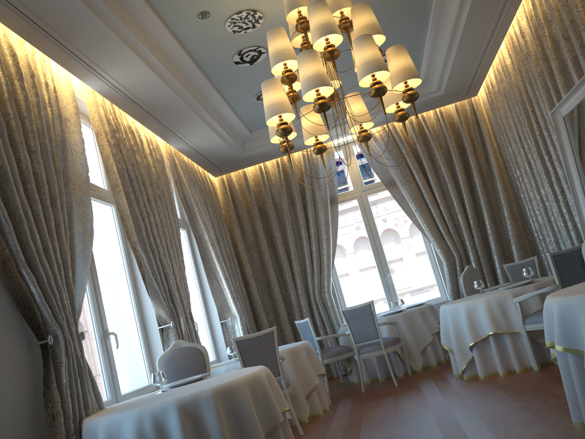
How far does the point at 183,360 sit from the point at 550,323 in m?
3.35

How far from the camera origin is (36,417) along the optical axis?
3756 millimetres

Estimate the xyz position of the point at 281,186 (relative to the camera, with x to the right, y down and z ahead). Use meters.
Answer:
(-0.20, -0.60, 9.83)

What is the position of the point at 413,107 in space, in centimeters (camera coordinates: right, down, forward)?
(102, -94, 454)

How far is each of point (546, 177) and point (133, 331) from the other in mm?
5927

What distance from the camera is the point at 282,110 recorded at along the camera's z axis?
446 cm

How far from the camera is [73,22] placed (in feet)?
15.2

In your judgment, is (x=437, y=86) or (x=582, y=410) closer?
(x=582, y=410)

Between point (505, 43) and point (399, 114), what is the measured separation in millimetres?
3715

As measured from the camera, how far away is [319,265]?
9.44 m

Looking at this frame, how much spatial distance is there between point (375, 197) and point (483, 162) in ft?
22.9

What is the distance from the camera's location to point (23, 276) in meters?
3.81

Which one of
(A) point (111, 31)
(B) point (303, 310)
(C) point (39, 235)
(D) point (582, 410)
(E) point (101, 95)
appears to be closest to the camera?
(D) point (582, 410)

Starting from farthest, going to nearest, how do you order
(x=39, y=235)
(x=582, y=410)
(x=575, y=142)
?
1. (x=575, y=142)
2. (x=39, y=235)
3. (x=582, y=410)

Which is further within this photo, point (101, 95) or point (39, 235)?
point (101, 95)

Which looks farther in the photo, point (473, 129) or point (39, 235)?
point (473, 129)

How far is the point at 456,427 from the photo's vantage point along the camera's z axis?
13.7 ft

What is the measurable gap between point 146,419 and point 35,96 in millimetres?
3034

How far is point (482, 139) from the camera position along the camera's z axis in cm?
956

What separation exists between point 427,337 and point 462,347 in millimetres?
1545

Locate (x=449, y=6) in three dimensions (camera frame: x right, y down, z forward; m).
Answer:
(1.89, -2.57, 6.50)

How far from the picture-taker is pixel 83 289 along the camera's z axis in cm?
457

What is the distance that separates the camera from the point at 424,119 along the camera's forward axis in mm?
9630
